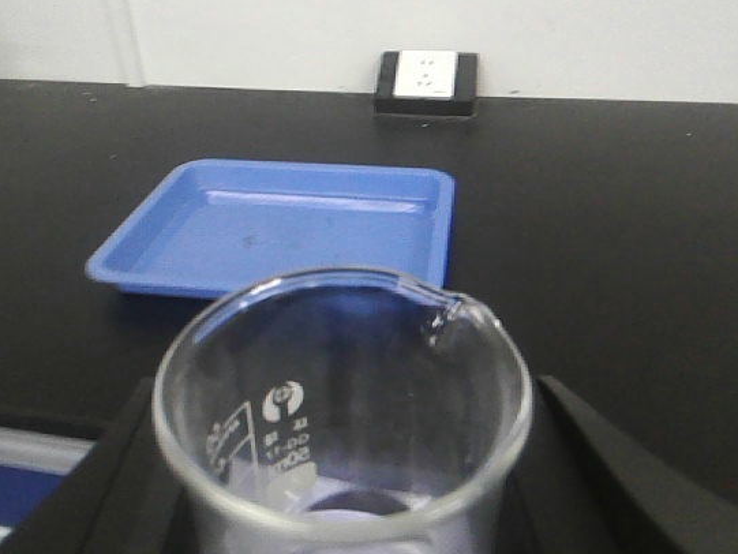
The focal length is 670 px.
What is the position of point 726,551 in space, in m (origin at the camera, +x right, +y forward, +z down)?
(0.035, 0.070, 0.027)

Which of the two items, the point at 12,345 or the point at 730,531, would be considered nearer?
the point at 730,531

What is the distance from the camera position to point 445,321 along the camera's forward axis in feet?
0.395

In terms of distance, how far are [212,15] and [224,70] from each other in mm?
88

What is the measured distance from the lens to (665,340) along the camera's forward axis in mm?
560

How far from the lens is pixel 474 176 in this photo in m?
0.814

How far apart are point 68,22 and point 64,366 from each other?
0.799 m

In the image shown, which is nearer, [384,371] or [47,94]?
[384,371]

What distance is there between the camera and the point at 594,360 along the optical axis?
540 mm

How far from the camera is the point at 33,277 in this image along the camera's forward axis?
0.655 metres

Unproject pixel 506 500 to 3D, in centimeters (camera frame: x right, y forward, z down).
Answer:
(1.9, 9.5, 3.0)

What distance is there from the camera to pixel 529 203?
756 millimetres

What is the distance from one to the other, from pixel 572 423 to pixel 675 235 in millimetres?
659

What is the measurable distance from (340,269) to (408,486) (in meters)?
0.055

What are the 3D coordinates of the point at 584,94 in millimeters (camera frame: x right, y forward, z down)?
(324, 1022, -275)

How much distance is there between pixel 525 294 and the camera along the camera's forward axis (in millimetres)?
614

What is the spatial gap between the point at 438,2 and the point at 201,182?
1.523 ft

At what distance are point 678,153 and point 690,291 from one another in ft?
1.015

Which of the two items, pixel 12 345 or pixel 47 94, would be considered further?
pixel 47 94

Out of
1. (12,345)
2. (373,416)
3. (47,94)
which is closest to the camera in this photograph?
(373,416)

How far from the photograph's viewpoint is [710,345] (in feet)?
1.811

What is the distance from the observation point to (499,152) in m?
0.872

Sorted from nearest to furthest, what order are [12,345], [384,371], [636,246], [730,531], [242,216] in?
[730,531] < [384,371] < [12,345] < [636,246] < [242,216]
